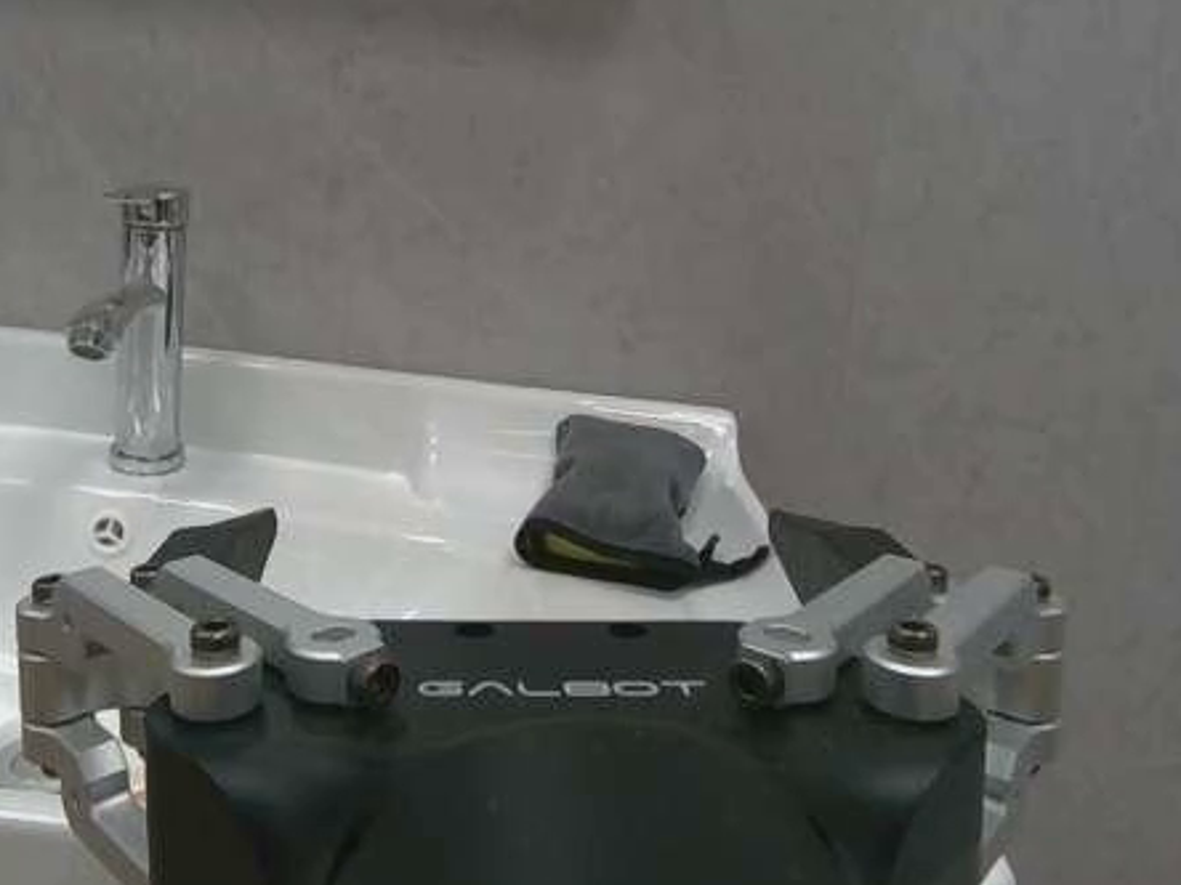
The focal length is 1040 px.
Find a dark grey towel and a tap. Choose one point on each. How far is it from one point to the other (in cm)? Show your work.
Dark grey towel: at (607, 516), depth ≈ 59.7 cm
Tap: at (152, 283), depth ≈ 66.3 cm
Gap across the image ≈ 31.2 cm
Depth gap = 66.3 - 59.7 = 6.6 cm
Straight-line distance = sqrt(gap across the image^2 + depth gap^2) = sqrt(31.2^2 + 6.6^2) = 31.9 cm
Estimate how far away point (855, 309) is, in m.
0.745
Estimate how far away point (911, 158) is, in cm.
72.9
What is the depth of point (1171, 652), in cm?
77.3
